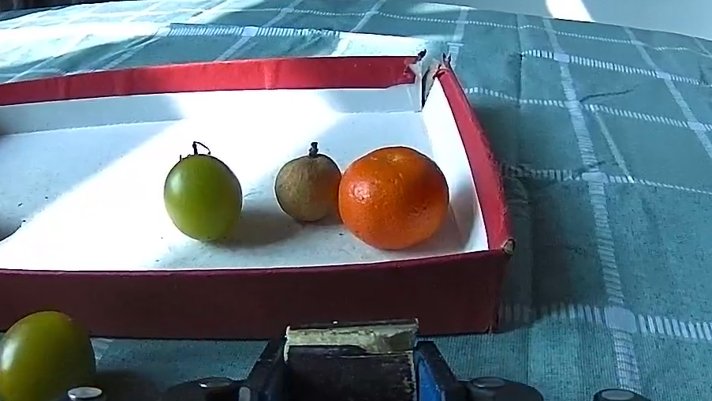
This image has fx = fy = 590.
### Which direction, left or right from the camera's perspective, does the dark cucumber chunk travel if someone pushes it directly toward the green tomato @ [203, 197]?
left

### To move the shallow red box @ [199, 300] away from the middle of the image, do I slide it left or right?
left

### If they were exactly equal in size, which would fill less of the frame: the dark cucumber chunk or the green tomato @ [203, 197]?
the green tomato

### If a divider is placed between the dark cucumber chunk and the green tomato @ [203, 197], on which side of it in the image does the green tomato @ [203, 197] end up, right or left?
left

